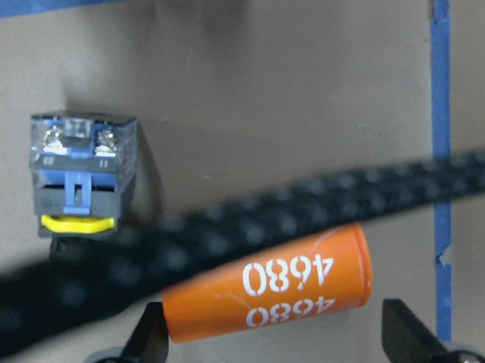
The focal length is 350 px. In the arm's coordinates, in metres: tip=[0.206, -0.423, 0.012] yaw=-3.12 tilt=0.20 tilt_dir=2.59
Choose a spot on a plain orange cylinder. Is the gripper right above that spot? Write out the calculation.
Plain orange cylinder: pixel (314, 275)
Where the gripper would land: (261, 285)
Error right in the image ≈ 0.013 m
Error up in the image ≈ 0.026 m
Image right, in the arm's axes = (cos(yaw), sin(yaw)) = (cos(-3.12), sin(-3.12)) = (-1.000, -0.022)
Image up, in the arm's axes = (-sin(yaw), cos(yaw)) = (0.022, -1.000)
Move = error right * image right + error up * image up = 0.013 * (-1.000, -0.022) + 0.026 * (0.022, -1.000) = (-0.012, -0.026) m
New position = tip + move = (0.206, -0.423) + (-0.012, -0.026) = (0.194, -0.449) m
Distance to move = sqrt((-0.012)^2 + (-0.026)^2) = 0.029 m
Lined up (within 0.02 m)? 0.029 >= 0.02, so no
